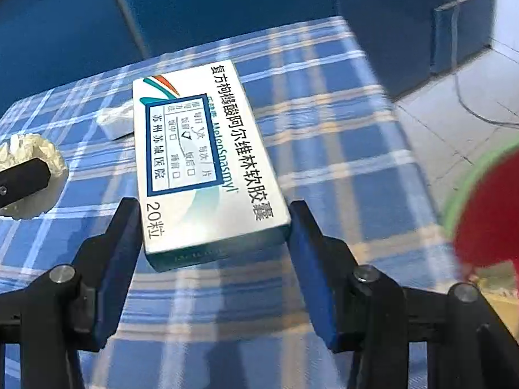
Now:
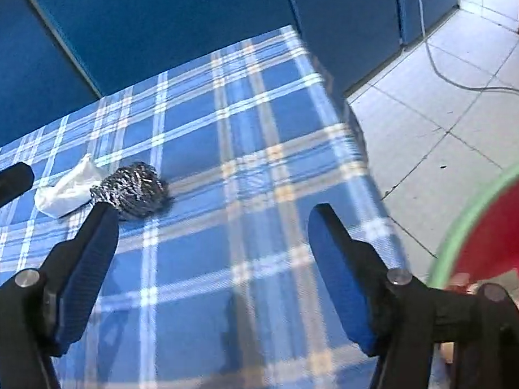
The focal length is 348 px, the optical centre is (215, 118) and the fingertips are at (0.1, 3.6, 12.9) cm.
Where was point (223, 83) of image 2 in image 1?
[279, 50]
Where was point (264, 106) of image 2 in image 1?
[315, 68]
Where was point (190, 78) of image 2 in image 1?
[249, 44]
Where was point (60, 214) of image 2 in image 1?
[116, 136]
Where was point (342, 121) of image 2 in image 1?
[380, 84]
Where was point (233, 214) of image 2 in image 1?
[283, 139]
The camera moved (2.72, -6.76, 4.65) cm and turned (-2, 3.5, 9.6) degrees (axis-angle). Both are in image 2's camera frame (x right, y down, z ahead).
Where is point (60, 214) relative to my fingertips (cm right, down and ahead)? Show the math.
Same point in image 1: (116, 136)
Lens distortion: too large to triangulate
Estimated depth ≈ 28.7 cm
Right of the camera ≈ -14.2 cm
Down from the camera ≈ 8.9 cm
Offset = (right, down, depth) - fingertips = (-14.2, 8.9, 28.7) - (0.1, 3.6, 12.9) = (-14.3, 5.3, 15.8) cm
Between the fingers? no
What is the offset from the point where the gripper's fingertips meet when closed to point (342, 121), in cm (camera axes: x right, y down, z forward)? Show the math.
Same point in image 1: (380, 84)
Lens distortion: too large to triangulate
Estimated depth ≈ 25.4 cm
Right of the camera ≈ 9.8 cm
Down from the camera ≈ 0.3 cm
Offset = (right, down, depth) - fingertips = (9.8, 0.3, 25.4) - (0.1, 3.6, 12.9) = (9.7, -3.3, 12.5) cm
Between the fingers? no
